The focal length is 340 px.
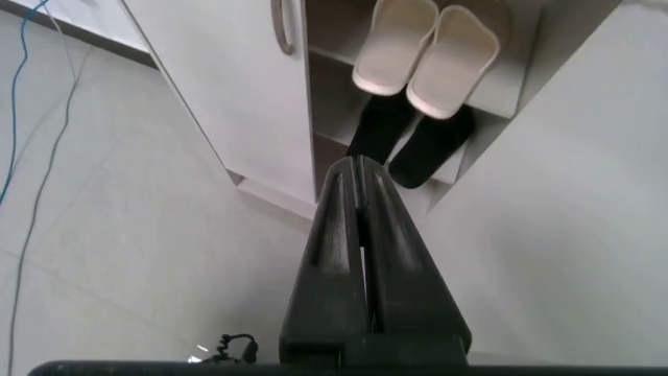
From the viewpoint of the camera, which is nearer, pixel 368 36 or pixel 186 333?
pixel 368 36

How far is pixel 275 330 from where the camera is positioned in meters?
0.98

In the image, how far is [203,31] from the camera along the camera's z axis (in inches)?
18.63

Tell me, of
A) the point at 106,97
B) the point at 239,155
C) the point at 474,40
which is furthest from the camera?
the point at 106,97

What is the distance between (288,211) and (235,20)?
0.72 m

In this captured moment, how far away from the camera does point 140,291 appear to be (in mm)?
1028

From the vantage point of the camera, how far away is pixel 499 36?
1.720 ft

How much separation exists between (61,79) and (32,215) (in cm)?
51.7

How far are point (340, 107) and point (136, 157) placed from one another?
2.594 ft

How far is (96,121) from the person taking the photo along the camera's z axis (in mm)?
1214

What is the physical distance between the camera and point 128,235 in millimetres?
1079

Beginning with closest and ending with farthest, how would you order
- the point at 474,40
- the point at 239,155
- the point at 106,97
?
1. the point at 474,40
2. the point at 239,155
3. the point at 106,97

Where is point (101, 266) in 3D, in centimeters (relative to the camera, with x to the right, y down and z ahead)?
(-70.5, 25.4, 105.4)

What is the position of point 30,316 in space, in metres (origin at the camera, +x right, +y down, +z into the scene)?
(-0.889, 0.394, 1.019)

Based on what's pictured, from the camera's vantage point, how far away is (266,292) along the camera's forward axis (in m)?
1.01

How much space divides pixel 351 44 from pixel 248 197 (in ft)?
2.30

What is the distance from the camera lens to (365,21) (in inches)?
21.59

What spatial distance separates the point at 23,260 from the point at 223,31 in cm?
111.3

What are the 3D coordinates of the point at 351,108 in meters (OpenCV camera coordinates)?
(0.044, -0.171, 0.770)

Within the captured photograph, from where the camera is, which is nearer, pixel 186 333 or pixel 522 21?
pixel 522 21

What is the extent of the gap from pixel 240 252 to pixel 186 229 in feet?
0.63

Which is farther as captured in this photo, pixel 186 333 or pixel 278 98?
pixel 186 333

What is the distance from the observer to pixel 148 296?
102.3cm
